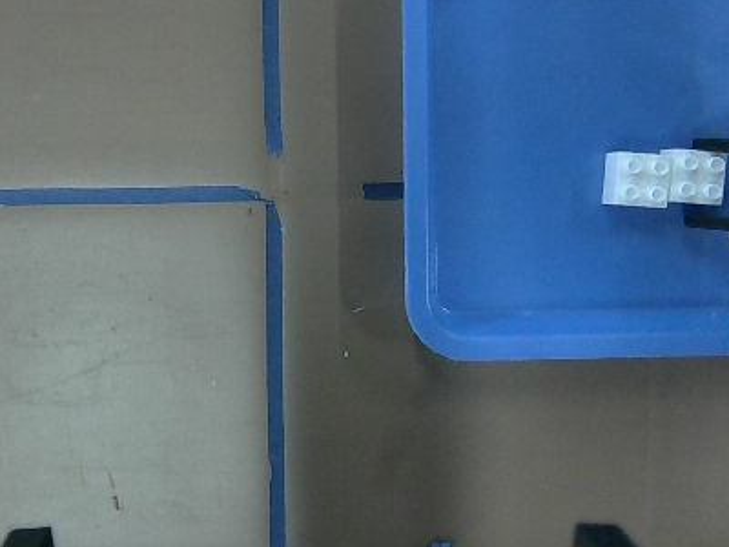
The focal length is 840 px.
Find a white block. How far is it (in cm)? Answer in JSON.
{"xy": [635, 174], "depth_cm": 50.5}
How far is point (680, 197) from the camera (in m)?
0.506
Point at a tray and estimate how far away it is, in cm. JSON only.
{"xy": [573, 31], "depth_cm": 51.9}
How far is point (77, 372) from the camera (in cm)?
52.8
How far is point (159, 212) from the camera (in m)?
0.523
